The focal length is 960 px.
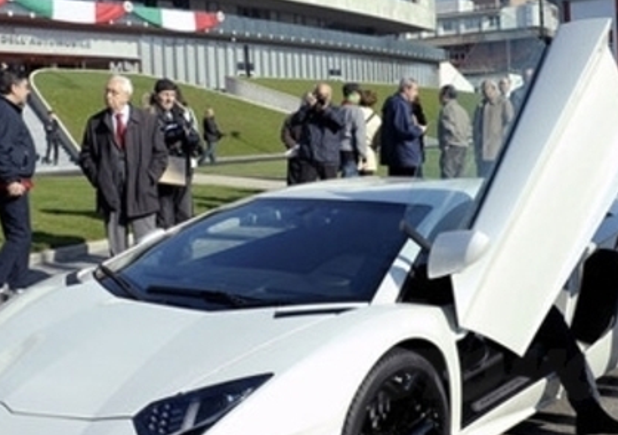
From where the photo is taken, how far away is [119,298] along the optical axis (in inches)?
158

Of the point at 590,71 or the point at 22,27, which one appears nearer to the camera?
the point at 590,71

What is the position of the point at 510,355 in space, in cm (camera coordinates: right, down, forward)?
(85, 58, 407)

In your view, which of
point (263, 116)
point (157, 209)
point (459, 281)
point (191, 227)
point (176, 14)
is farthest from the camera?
point (176, 14)

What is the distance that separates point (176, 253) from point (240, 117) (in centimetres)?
4115

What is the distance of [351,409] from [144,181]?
4.83 metres

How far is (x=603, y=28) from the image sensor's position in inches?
156

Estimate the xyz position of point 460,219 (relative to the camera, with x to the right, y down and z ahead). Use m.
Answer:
(0.66, 0.01, 4.18)

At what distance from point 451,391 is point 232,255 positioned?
1136mm

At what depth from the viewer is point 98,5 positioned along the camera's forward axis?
56.8 metres

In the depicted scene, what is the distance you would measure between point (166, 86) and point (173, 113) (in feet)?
0.95

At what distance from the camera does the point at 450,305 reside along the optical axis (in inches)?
149

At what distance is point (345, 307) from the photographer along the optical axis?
3546mm

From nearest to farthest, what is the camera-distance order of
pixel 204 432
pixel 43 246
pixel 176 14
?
pixel 204 432, pixel 43 246, pixel 176 14

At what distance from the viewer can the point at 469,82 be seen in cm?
1048

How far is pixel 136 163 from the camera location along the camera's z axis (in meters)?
7.68

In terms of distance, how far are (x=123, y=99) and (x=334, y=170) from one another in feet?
10.3

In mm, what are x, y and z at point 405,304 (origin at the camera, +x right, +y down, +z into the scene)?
(369, 329, 3679)

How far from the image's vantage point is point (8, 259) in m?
7.48

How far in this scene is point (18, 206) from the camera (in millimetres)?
7441

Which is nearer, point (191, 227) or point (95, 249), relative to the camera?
point (191, 227)

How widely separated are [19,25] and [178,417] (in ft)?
183

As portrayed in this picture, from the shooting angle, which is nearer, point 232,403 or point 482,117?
point 232,403
